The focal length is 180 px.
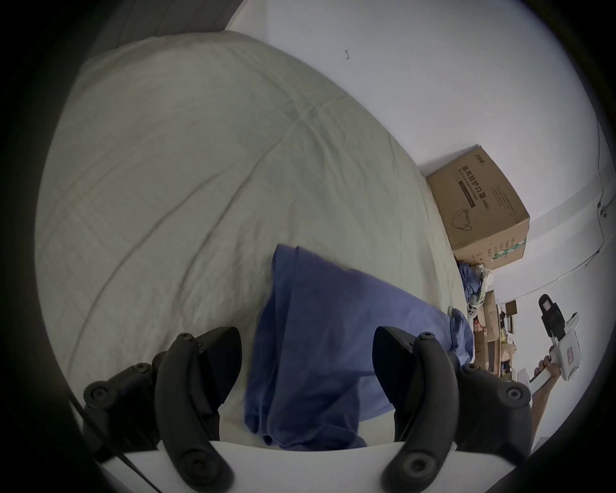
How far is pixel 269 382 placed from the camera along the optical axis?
3.78 inches

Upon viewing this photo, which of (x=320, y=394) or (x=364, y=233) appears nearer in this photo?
(x=320, y=394)

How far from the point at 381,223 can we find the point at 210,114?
0.914ft

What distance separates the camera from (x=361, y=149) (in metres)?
0.36

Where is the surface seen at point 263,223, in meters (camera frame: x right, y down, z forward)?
(-0.036, -0.019, 0.142)

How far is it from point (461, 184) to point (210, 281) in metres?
1.28

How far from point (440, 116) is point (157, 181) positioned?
125.0cm

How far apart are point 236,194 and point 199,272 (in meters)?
0.07

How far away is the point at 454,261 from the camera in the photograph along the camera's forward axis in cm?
69.8

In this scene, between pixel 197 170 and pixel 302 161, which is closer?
pixel 197 170

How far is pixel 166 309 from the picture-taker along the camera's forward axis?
0.258 feet

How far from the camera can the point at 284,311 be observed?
0.12 metres

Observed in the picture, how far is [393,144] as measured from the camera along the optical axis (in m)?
0.71

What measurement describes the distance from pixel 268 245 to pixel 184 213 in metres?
0.07

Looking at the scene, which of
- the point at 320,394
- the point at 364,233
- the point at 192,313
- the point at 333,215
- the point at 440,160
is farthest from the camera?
the point at 440,160

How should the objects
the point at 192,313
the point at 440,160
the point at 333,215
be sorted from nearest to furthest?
1. the point at 192,313
2. the point at 333,215
3. the point at 440,160

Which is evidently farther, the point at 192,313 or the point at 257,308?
the point at 257,308

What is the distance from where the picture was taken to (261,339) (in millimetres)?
107

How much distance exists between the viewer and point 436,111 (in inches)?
25.75

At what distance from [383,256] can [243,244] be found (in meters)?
0.19

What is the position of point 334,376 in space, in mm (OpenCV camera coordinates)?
(21, 107, 124)

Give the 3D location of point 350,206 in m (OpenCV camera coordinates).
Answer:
(0.056, -0.053, 0.233)

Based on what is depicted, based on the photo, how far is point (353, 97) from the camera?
716 millimetres
